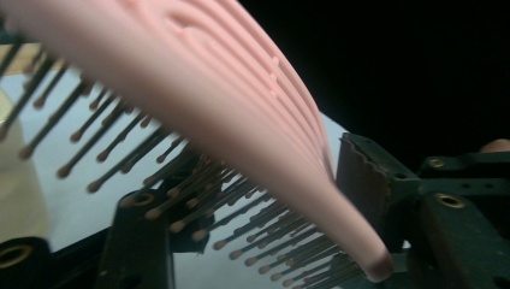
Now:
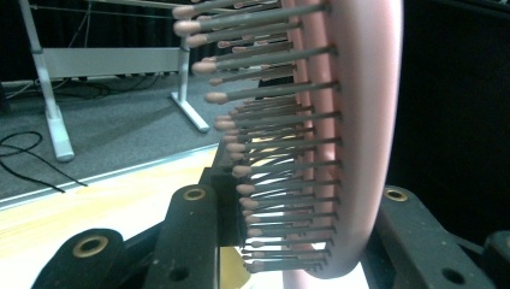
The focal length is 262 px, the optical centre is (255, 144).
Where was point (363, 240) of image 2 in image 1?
moved
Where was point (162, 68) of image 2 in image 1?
out of view
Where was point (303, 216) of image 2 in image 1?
moved
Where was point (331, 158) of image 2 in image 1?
moved
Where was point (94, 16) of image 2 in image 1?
out of view
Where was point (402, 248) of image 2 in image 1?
on the gripper
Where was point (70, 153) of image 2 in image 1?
out of view
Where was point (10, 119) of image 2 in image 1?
out of view
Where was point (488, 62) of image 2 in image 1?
out of view
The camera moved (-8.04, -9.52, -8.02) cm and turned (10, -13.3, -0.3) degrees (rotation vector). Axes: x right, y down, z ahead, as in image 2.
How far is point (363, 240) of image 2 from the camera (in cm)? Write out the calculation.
In image 1: it moved, so can't triangulate
Estimated depth ≈ 6.8 cm
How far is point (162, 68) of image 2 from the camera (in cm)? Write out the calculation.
In image 1: out of view, so can't triangulate
Estimated depth ≈ 167.5 cm
